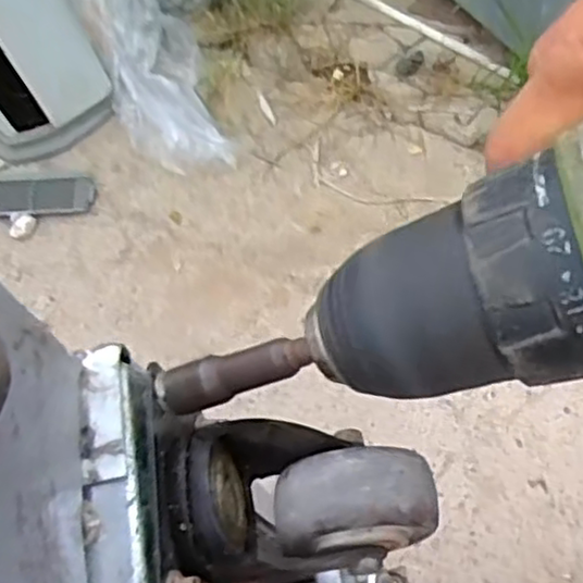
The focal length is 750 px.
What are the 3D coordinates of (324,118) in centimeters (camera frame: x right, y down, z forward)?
(8.0, -36.9, 168.9)

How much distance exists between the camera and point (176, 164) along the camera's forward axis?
1.687 meters

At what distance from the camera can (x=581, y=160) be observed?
13.7 centimetres

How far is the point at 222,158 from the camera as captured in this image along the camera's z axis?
1661 millimetres

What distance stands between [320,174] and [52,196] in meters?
0.552

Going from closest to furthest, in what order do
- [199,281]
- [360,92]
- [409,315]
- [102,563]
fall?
[409,315]
[102,563]
[199,281]
[360,92]

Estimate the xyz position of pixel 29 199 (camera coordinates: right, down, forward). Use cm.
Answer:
(-52.3, -17.7, 168.5)

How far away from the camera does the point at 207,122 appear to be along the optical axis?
5.632 ft

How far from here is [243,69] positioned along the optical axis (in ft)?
5.854

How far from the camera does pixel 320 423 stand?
1408 millimetres

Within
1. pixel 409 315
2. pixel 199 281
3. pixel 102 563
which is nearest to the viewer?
pixel 409 315

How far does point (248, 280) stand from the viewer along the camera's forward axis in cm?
155.7

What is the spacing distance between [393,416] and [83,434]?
1184 millimetres

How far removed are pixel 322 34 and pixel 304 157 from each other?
0.322 metres

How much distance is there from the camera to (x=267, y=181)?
1.640m

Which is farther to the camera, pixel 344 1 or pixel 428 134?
pixel 344 1

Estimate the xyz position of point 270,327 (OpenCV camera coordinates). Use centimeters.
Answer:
(-3.9, 7.6, 153.5)

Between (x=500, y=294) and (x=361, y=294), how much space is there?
32mm

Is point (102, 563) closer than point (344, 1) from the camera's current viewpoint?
Yes

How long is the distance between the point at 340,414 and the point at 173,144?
70.7cm

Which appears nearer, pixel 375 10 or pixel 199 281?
pixel 199 281

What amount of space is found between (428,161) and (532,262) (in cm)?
152.2

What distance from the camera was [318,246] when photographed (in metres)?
1.590
